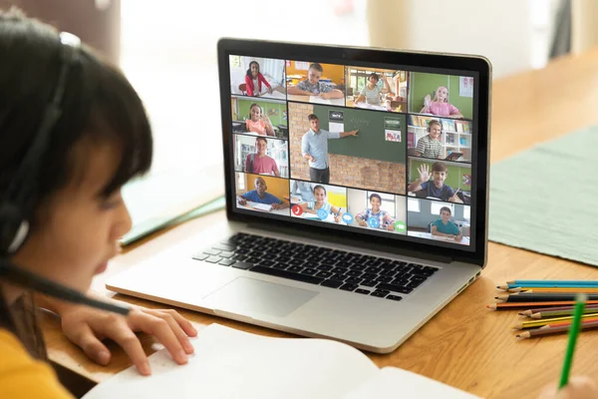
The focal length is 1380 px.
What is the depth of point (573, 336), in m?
1.103
